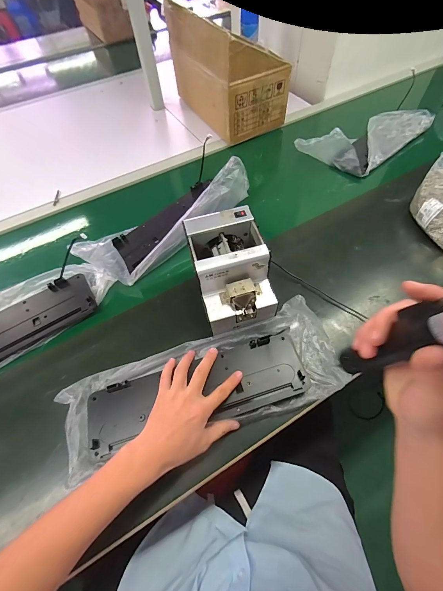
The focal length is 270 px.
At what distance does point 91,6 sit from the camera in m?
1.276

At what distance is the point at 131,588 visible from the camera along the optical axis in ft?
1.367

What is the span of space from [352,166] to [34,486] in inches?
37.97

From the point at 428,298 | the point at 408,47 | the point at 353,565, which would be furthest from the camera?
the point at 408,47

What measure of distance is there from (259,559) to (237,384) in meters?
0.235

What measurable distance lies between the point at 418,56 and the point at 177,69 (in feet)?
3.023

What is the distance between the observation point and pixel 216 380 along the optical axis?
465 millimetres

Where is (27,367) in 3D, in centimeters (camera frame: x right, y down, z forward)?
(-35.8, 13.4, 51.1)

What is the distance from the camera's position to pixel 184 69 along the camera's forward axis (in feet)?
2.937

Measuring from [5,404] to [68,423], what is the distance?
13.9 centimetres

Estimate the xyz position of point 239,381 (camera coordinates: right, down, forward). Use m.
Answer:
(0.030, 0.144, 0.455)

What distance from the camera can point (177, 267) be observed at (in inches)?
25.93

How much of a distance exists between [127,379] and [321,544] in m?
0.405

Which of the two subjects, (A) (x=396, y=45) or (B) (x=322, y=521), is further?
(A) (x=396, y=45)

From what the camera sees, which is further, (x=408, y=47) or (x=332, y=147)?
(x=408, y=47)

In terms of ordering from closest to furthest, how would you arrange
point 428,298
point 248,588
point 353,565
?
1. point 428,298
2. point 248,588
3. point 353,565

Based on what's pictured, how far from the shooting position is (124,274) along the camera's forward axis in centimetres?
58.7

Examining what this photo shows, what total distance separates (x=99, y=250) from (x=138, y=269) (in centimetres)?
8.6

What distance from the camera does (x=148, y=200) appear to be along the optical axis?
1.233m

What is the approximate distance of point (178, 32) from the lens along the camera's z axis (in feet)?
2.654

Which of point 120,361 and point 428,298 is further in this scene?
point 120,361

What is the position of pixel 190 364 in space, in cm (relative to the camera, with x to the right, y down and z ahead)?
(-5.4, 12.0, 47.8)

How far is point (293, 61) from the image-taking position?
3.232 ft
